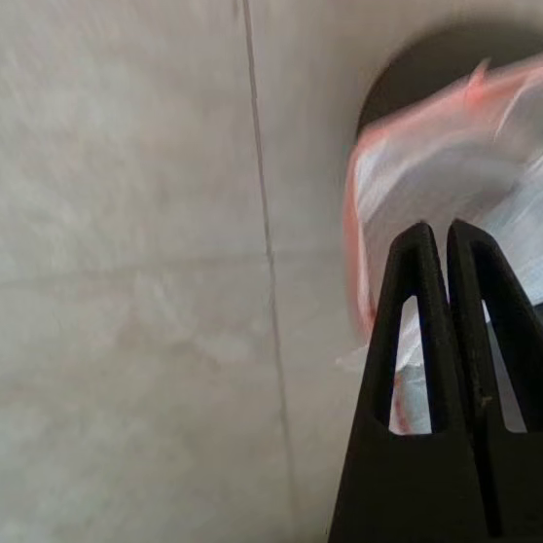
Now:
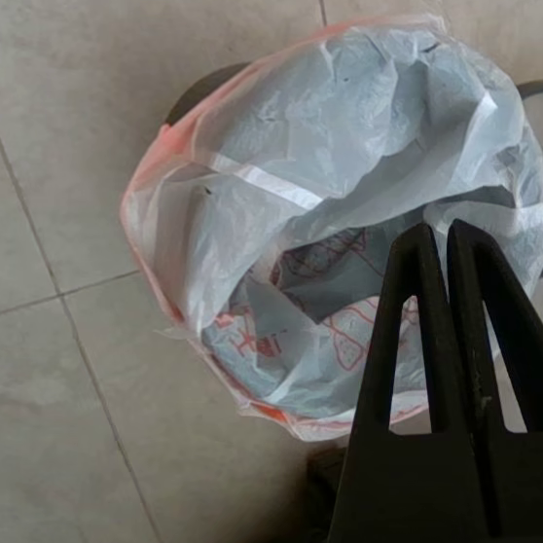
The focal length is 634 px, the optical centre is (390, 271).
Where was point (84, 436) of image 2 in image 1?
[254, 399]
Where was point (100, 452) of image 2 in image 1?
[265, 417]
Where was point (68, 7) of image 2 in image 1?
out of view
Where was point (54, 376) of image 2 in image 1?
[241, 335]
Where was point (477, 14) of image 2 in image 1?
out of view
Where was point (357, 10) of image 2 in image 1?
out of view
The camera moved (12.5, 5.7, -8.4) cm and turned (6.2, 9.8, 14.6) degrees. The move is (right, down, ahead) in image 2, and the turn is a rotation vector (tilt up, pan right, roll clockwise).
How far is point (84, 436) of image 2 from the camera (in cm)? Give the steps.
Match in image 1: (254, 399)
Lens distortion: small
With the camera's turn undone = (254, 399) rotated by (-6.2, -9.8, -14.6) degrees = (180, 528)
Disparity in x = 180 - 84 = 96 px
Pixels from centre = 180 - 390 = -210 px
Depth = (focal length * move right - pixels from centre * move ahead) / disparity = (634 * 12.5 - (-210) * (-8.4)) / 96 = (7925 - 1764) / 96 = 6161 / 96 = 64.2 cm
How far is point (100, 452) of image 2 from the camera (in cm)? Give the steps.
Match in image 1: (265, 417)
Lens distortion: small
With the camera's turn undone = (265, 417) rotated by (-6.2, -9.8, -14.6) degrees = (196, 543)
Disparity in x = 196 - 100 = 96 px
Pixels from centre = 196 - 390 = -194 px
Depth = (focal length * move right - pixels from centre * move ahead) / disparity = (634 * 12.5 - (-194) * (-8.4)) / 96 = (7925 - 1629.6) / 96 = 6295.4 / 96 = 65.6 cm
